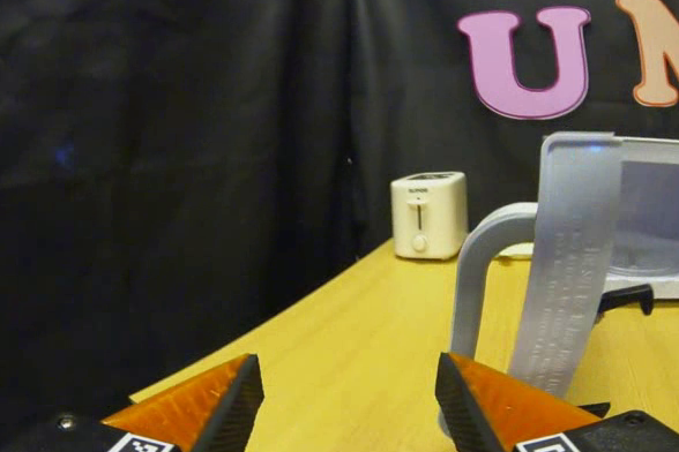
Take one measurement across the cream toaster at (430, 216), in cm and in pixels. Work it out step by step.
Real span ≈ 14.6 cm
Edge pixels: (392, 216), (467, 216)
Span in pixels = 467 - 392 = 75 px
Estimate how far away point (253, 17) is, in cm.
62.4
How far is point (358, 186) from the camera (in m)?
0.973
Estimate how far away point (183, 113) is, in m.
0.533
